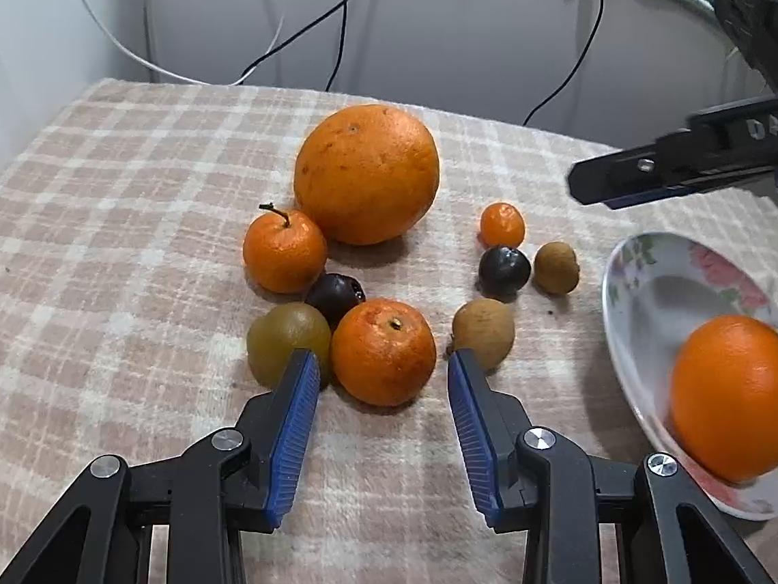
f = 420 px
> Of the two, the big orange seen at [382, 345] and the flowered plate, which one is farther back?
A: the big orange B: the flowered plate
B: the flowered plate
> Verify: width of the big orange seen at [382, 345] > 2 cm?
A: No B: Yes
B: Yes
